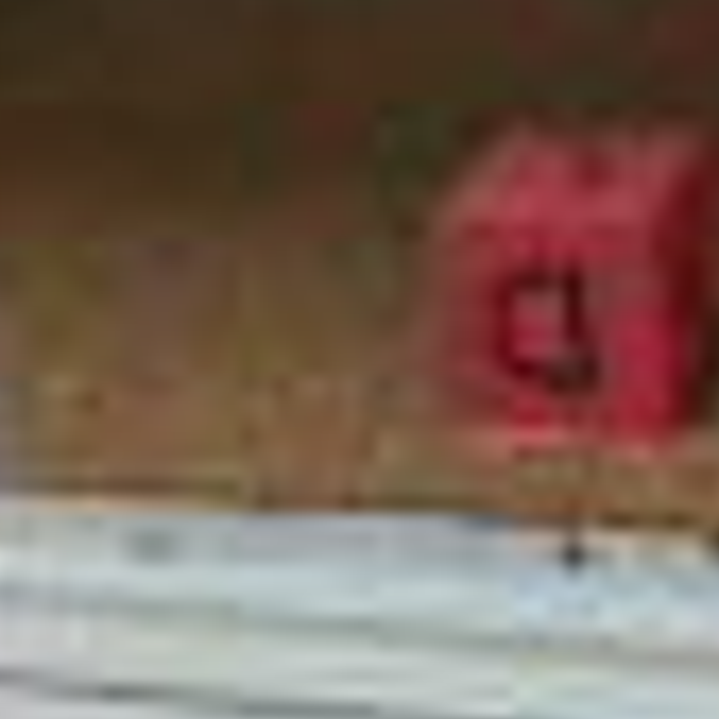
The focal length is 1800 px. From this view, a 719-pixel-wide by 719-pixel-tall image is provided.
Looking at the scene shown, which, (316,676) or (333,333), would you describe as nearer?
(316,676)

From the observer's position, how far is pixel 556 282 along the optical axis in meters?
0.272

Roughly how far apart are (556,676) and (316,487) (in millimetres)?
53

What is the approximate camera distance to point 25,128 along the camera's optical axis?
0.466 metres

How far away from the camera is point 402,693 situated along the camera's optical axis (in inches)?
9.70

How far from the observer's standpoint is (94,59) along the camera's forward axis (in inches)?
20.40

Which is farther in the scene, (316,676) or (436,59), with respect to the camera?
(436,59)

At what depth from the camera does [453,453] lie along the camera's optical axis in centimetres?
28.1

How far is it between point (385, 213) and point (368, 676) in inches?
5.77

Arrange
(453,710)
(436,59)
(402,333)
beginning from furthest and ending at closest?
1. (436,59)
2. (402,333)
3. (453,710)

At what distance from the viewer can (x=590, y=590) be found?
26.3cm

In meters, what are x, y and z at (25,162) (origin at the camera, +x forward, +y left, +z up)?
(0.441, 0.080, 0.048)

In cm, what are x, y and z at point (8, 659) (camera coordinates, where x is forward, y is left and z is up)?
(26.6, 5.1, -4.4)

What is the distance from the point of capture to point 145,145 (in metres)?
0.440

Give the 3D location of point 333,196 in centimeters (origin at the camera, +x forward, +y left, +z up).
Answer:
(39.0, 0.5, 3.5)

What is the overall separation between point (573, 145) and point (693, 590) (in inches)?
3.11

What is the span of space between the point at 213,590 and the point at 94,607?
1.8 cm

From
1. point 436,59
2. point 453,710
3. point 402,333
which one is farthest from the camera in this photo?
point 436,59

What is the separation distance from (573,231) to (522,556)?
0.049 metres

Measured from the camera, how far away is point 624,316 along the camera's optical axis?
0.270 metres

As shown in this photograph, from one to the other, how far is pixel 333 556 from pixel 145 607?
30 mm

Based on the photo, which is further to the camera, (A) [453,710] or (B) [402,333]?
(B) [402,333]

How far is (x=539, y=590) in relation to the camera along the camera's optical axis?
26.5 centimetres
